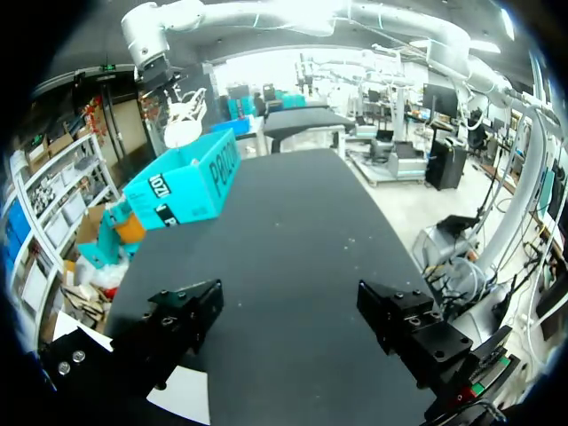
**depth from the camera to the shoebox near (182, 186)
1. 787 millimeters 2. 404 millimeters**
2

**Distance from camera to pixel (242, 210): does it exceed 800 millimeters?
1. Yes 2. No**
2

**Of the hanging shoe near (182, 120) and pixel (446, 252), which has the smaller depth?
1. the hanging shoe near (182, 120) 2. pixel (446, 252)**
1

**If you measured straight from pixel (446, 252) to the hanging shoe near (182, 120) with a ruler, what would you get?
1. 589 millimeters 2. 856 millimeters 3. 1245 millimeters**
3

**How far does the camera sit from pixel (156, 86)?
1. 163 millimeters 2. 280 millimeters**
2

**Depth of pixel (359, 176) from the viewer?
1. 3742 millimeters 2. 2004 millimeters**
2

